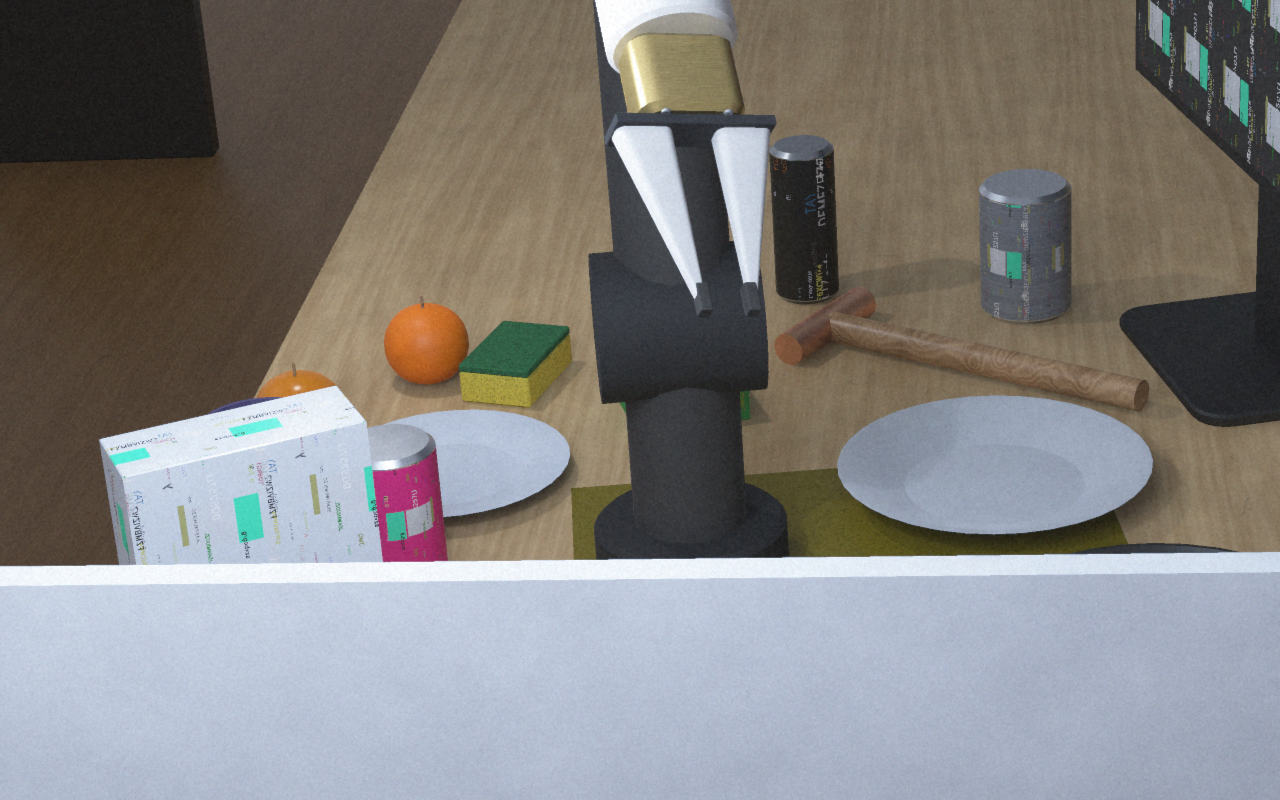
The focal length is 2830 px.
Comparing the spot at x=612, y=525 and the can located at x=804, y=219, the more distant object is the can located at x=804, y=219.
The hammer located at x=951, y=353 appears at a camera distance of 7.3 ft.
The distance between the lens and the plate located at x=995, y=464 is 6.8 ft.
